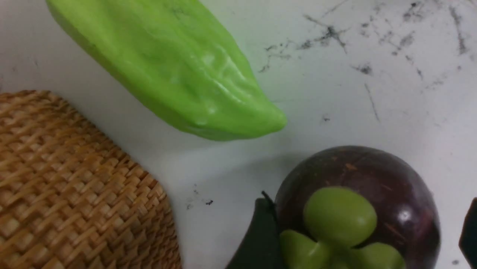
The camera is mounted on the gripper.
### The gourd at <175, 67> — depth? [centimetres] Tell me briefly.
The gourd at <175, 67> has a depth from the camera of 13.0 cm.

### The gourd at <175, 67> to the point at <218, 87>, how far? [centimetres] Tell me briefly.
Between the gourd at <175, 67> and the point at <218, 87>, the distance is 1.8 cm.

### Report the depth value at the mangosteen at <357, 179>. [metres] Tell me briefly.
From the viewpoint of this photo, the mangosteen at <357, 179> is 0.099 m away.

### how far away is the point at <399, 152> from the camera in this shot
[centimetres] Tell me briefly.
In camera coordinates, the point at <399, 152> has a depth of 15.6 cm.

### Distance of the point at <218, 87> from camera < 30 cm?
yes

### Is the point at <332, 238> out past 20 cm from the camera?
no

